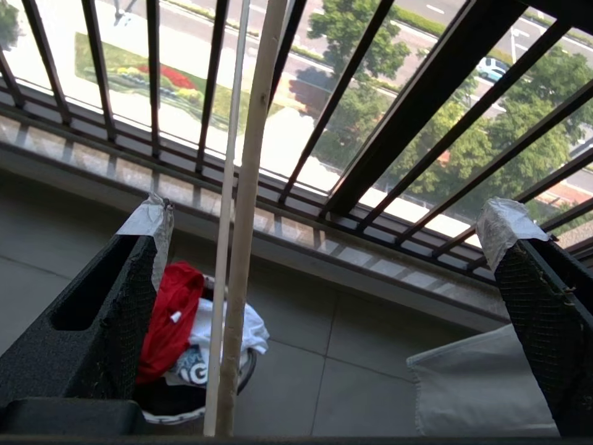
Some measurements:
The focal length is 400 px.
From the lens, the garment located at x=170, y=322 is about 34.4 inches away.
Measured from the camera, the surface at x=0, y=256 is 47.3 inches away.
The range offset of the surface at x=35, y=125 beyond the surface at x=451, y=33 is 18.1 inches.
